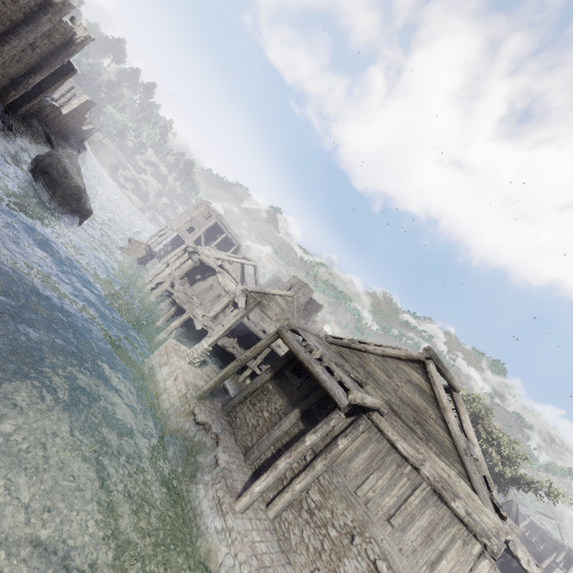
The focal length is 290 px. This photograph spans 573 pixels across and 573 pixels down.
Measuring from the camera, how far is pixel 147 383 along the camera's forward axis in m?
13.0

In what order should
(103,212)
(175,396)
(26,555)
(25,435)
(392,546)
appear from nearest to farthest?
1. (26,555)
2. (25,435)
3. (392,546)
4. (175,396)
5. (103,212)

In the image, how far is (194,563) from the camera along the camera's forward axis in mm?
7895

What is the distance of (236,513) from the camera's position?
905 cm

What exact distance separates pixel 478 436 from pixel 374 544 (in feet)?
66.3

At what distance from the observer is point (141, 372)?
13.4m

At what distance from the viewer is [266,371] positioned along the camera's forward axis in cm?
1412

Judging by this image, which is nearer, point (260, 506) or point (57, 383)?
point (57, 383)

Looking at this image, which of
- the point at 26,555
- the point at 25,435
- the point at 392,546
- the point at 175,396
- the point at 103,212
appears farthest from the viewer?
the point at 103,212

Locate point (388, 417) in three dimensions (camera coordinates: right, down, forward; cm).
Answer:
(387, 499, 1091)

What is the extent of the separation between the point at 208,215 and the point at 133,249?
1600cm

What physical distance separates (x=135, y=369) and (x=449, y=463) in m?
13.0

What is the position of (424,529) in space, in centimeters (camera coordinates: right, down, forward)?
(416, 732, 862)

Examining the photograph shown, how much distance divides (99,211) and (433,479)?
3832 centimetres

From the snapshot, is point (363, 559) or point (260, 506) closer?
point (363, 559)

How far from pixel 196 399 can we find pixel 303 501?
5.71 meters

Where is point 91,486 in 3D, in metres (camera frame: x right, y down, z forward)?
(-4.94, 5.08, 7.27)

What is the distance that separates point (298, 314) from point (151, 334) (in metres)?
26.8

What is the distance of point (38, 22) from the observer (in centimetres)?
1867

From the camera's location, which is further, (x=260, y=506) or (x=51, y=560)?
(x=260, y=506)

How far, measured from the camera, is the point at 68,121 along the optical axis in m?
38.9

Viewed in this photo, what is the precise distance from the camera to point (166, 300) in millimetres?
24594

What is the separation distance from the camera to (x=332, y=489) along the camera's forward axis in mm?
10289
